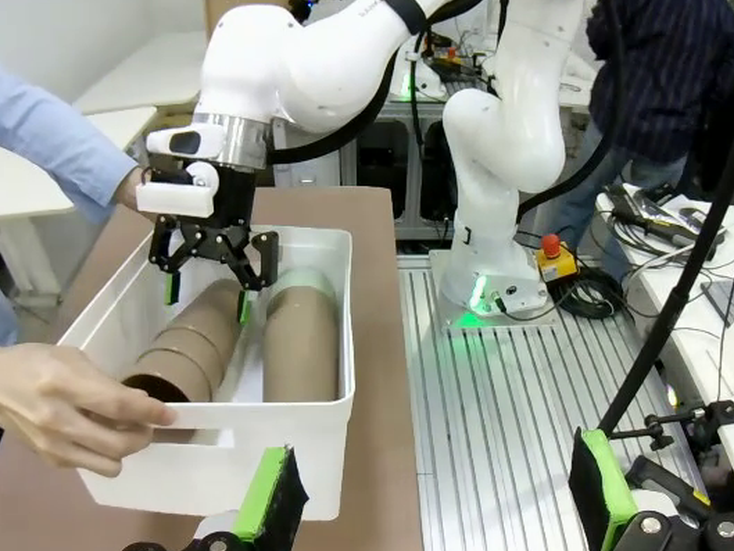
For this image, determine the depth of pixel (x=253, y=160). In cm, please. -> 49.2 cm.
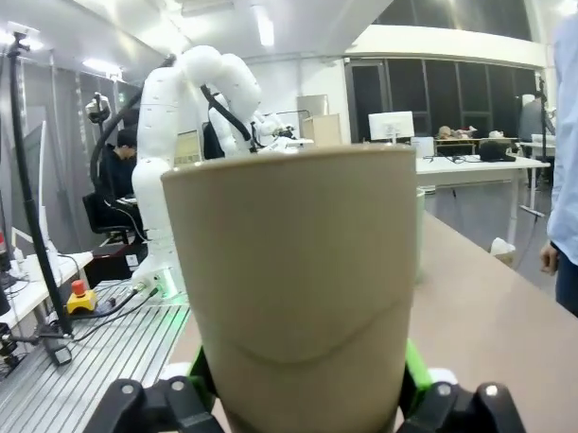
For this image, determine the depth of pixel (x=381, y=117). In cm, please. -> 511.0 cm.
